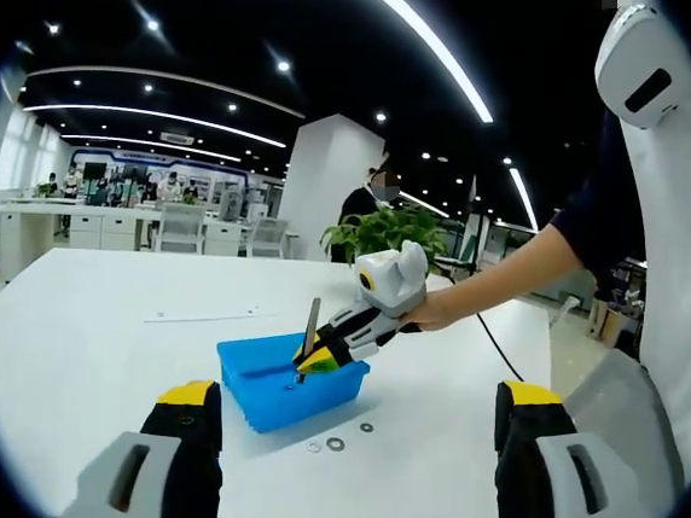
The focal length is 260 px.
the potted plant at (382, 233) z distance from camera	73.8 cm
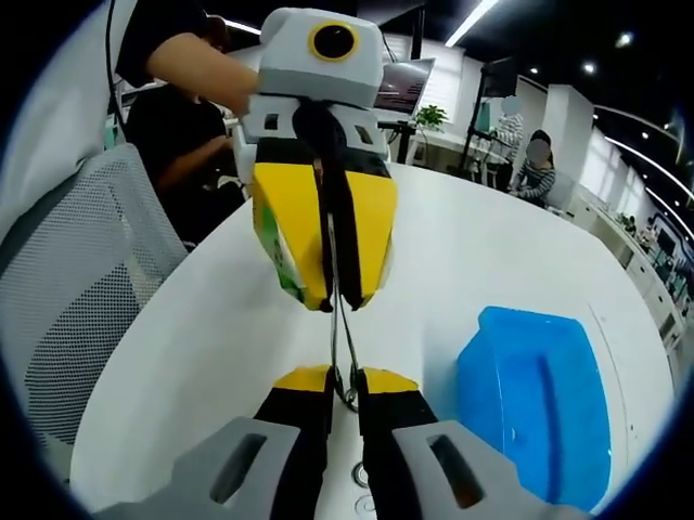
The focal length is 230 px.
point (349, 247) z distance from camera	6.5 cm
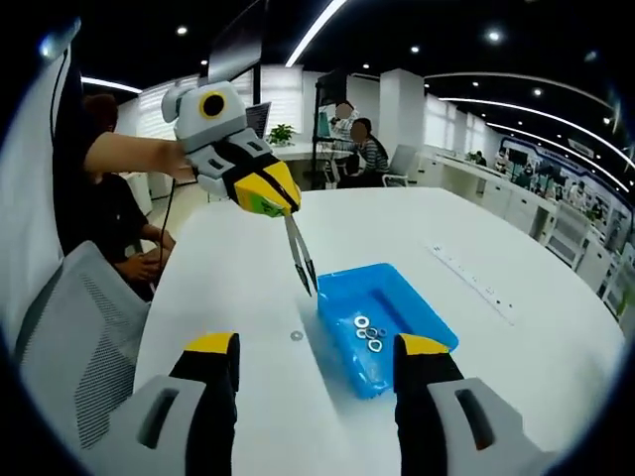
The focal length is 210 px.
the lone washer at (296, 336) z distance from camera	24.3 cm
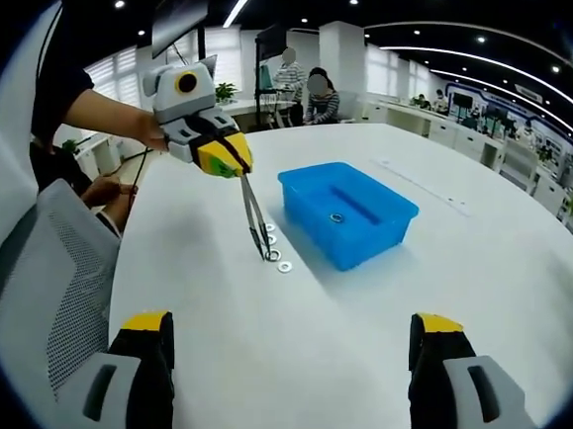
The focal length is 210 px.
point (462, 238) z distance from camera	23.6 cm
